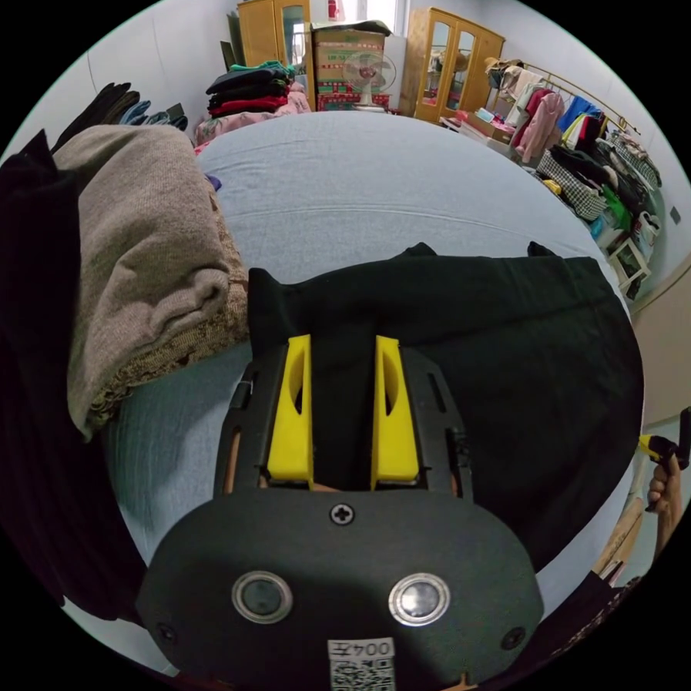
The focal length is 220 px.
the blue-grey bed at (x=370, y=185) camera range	26.3 centimetres.
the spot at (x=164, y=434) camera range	15.0 centimetres.
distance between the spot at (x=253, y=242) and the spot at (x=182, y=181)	12.7 centimetres.
